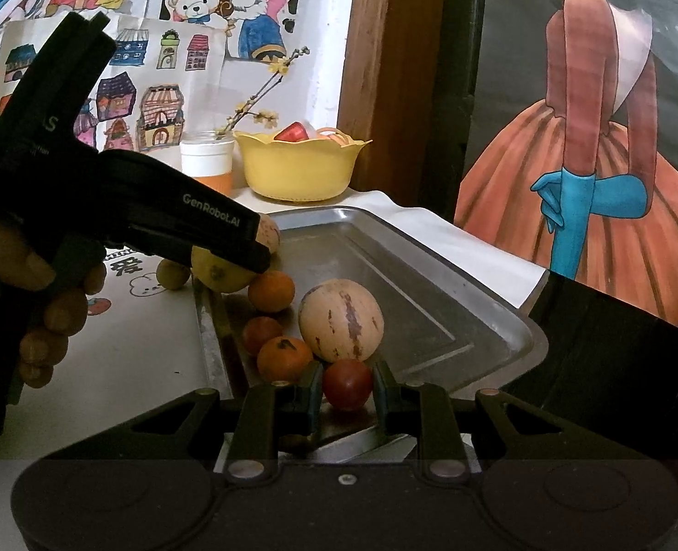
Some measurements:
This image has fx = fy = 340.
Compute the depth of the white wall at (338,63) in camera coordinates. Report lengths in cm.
58.1
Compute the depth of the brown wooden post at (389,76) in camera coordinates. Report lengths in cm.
56.4
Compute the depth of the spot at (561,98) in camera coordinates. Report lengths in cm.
51.6
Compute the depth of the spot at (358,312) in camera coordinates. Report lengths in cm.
18.4
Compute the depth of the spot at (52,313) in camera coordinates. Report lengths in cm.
9.9
